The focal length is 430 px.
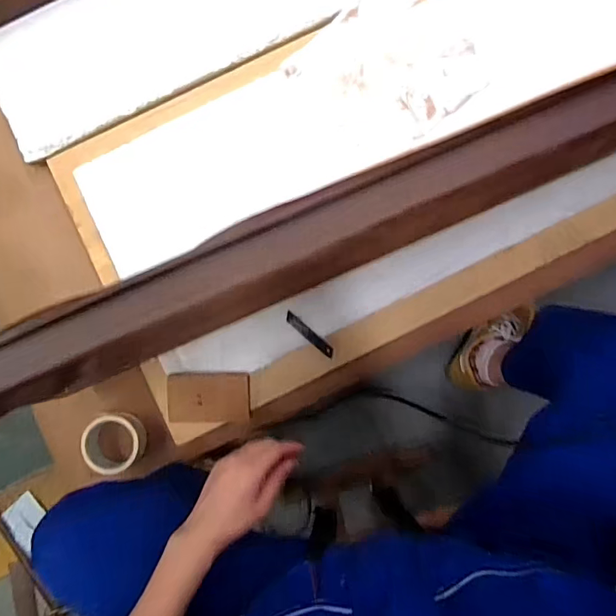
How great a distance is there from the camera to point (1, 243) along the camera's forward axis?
0.808 meters

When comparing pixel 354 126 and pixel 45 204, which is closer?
pixel 354 126

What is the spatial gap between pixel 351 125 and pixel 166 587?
70.1 cm

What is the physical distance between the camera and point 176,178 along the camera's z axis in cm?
77.3

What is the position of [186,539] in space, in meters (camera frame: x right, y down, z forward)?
(-0.123, 0.234, 0.437)

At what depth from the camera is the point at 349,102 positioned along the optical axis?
74.4cm

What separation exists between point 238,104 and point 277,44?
12.7cm

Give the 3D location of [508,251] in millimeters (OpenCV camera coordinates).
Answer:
(336, -95, 727)

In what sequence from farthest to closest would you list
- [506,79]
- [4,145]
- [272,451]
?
1. [4,145]
2. [506,79]
3. [272,451]

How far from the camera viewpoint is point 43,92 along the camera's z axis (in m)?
0.807

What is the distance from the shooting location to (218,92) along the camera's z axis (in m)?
0.760

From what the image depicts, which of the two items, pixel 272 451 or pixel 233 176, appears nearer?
pixel 272 451

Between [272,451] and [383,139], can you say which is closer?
[272,451]

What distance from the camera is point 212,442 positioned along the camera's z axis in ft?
2.568

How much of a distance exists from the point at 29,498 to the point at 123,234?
2.110 ft

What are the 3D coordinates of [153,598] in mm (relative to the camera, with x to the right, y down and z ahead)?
(-147, 276, 411)

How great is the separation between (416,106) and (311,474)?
0.725m

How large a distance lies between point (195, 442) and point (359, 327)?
35.3cm

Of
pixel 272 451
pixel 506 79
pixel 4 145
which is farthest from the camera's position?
pixel 4 145

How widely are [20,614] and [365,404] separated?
870 mm

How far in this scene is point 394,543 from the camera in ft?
1.238

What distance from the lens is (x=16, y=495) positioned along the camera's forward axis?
0.957 meters

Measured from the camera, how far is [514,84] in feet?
2.339
